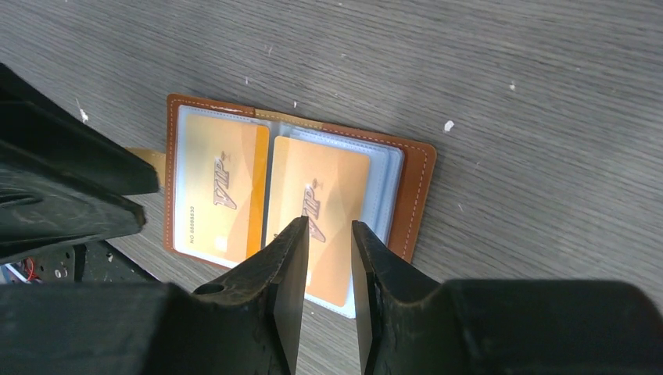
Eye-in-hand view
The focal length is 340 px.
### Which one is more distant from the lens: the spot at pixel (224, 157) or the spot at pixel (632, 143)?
spot at pixel (224, 157)

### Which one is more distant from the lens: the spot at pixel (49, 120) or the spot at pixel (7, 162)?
spot at pixel (49, 120)

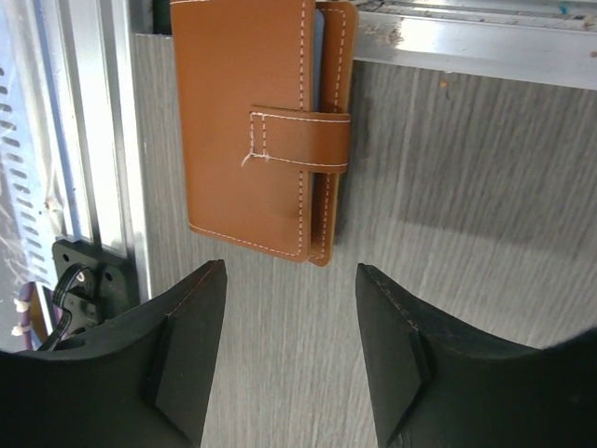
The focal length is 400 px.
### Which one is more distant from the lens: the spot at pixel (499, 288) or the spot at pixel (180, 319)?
spot at pixel (499, 288)

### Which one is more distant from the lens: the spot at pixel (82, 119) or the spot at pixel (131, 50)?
spot at pixel (82, 119)

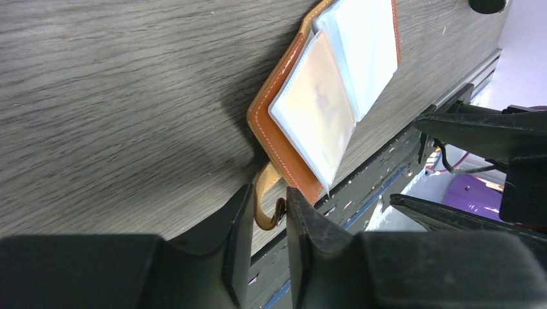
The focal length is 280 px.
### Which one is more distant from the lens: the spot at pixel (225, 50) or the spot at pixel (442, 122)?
spot at pixel (442, 122)

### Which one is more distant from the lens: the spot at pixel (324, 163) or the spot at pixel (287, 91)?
spot at pixel (324, 163)

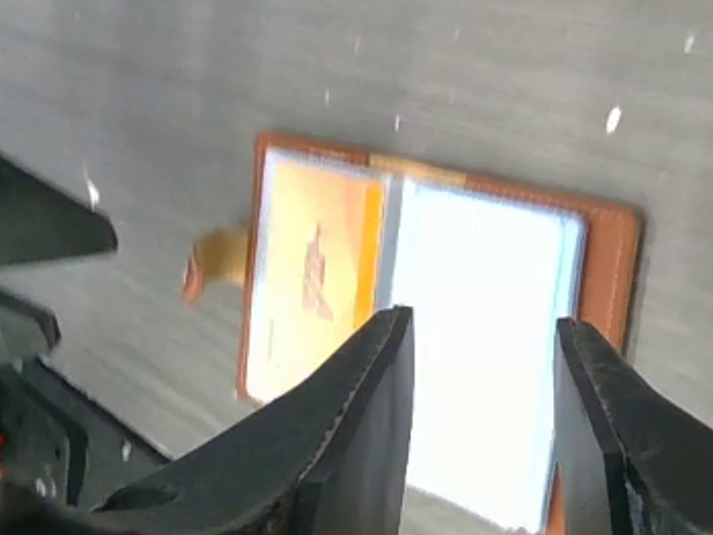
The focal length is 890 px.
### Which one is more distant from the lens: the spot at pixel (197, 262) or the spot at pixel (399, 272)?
spot at pixel (197, 262)

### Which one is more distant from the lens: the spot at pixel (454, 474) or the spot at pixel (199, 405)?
spot at pixel (199, 405)

